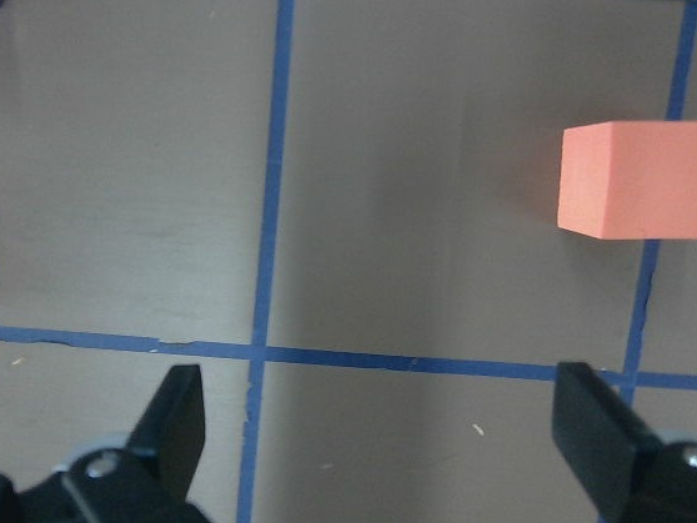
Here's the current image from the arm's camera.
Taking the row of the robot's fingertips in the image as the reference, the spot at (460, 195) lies above it.
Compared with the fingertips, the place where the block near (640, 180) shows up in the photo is higher.
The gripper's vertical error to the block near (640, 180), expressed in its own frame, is 4 centimetres up.
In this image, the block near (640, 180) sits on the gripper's right.
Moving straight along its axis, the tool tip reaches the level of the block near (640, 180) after 15 centimetres.
